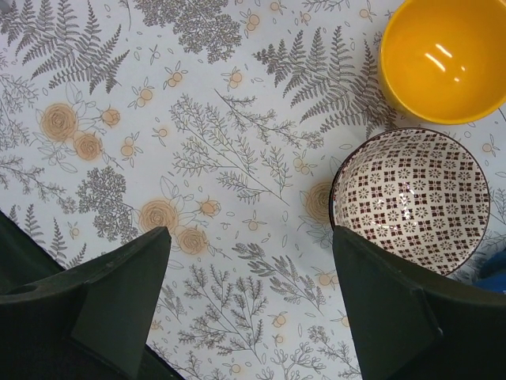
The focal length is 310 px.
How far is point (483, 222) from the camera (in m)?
0.227
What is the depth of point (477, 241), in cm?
22.6
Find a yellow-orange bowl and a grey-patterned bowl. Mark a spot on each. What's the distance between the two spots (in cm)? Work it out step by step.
Yellow-orange bowl: pixel (451, 55), depth ≈ 27.3 cm
Grey-patterned bowl: pixel (409, 199), depth ≈ 27.4 cm
Gap in the image plane ≈ 13.3 cm
Depth gap = 27.4 - 27.3 = 0.1 cm
Distance = sqrt(gap in the image plane^2 + depth gap^2) = sqrt(13.3^2 + 0.1^2) = 13.3 cm
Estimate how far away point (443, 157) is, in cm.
23.7
